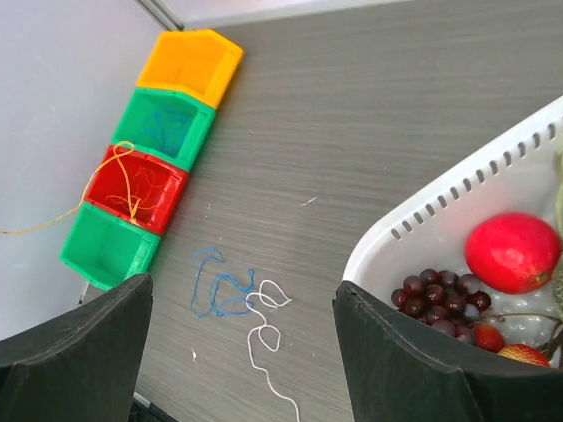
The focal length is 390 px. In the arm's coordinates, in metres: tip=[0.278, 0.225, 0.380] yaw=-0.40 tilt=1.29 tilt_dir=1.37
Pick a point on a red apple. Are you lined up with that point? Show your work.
Red apple: at (512, 250)
Where the gripper would land, going straight down: (423, 351)
Offset right in the image ≈ 0.102 m
Offset up in the image ≈ 0.080 m
Image right, in the arm's axes = (cos(yaw), sin(yaw)) = (cos(-0.40), sin(-0.40)) = (0.921, -0.389)
Image up, in the arm's axes = (-sin(yaw), cos(yaw)) = (0.389, 0.921)
Move = offset right × image right + offset up × image up = 0.102 × (0.921, -0.389) + 0.080 × (0.389, 0.921) = (0.125, 0.034) m
Goal = tip + move = (0.278, 0.225) + (0.125, 0.034) = (0.403, 0.259) m
Length of the move = √(0.125² + 0.034²) = 0.130 m
Lined up (within 0.02 m)? 0.130 ≥ 0.02, so no
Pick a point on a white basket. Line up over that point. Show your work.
White basket: at (510, 175)
Where the gripper would land, going straight down: (423, 351)
Offset right in the image ≈ 0.111 m
Offset up in the image ≈ 0.135 m
Image right, in the arm's axes = (cos(yaw), sin(yaw)) = (cos(-0.40), sin(-0.40)) = (0.921, -0.389)
Image up, in the arm's axes = (-sin(yaw), cos(yaw)) = (0.389, 0.921)
Move = offset right × image right + offset up × image up = 0.111 × (0.921, -0.389) + 0.135 × (0.389, 0.921) = (0.155, 0.081) m
Goal = tip + move = (0.278, 0.225) + (0.155, 0.081) = (0.433, 0.306) m
Length of the move = √(0.155² + 0.081²) = 0.175 m
Lined up before moving (within 0.02 m)? 0.175 ≥ 0.02, so no
